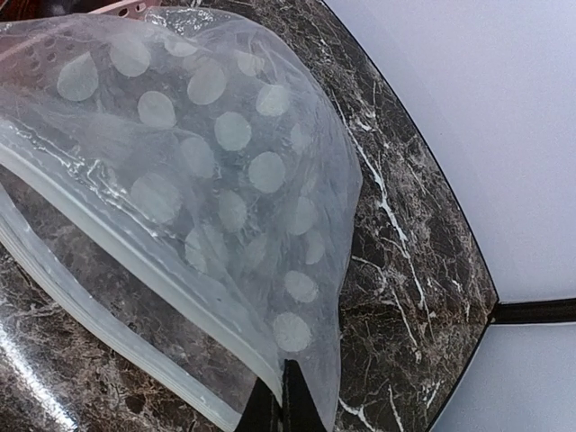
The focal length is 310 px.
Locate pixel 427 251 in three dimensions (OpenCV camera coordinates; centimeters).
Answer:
(18.6, 4.4, 35.8)

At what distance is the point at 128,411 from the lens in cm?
18.1

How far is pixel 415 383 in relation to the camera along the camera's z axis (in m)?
0.309

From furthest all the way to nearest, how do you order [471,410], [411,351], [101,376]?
1. [471,410]
2. [411,351]
3. [101,376]

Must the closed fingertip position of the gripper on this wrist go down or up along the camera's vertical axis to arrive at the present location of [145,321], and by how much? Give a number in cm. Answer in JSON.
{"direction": "down", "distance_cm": 2.6}

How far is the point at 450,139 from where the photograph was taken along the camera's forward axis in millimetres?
403

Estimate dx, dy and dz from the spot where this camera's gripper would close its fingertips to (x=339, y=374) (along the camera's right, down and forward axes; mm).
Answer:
(57, 99, 171)

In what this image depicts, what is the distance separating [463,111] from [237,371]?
0.424 meters

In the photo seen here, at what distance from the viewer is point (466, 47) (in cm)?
31.1

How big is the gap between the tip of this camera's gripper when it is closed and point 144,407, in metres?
0.168

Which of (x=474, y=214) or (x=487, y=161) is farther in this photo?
(x=474, y=214)

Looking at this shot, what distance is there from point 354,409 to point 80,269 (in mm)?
281

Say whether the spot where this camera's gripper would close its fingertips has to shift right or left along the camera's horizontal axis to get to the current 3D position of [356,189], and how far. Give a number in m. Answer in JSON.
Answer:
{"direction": "right", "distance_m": 0.082}

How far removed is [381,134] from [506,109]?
7.27 inches

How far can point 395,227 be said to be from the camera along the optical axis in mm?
339

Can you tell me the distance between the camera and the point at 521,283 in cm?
41.3

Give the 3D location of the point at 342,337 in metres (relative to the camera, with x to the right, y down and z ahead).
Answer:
(0.060, 0.117, 0.277)

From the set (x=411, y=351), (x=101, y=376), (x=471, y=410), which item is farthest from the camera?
(x=471, y=410)

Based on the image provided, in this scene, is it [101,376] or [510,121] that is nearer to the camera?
[101,376]

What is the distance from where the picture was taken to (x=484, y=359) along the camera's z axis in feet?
1.352

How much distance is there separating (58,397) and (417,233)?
1.319 ft

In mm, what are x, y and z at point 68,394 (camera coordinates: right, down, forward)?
(-156, 132, 164)

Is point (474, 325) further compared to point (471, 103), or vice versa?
point (474, 325)

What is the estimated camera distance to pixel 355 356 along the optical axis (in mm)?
279

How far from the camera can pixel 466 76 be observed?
334 mm

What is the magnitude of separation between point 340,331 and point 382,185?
171 mm

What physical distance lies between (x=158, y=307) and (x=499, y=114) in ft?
1.483
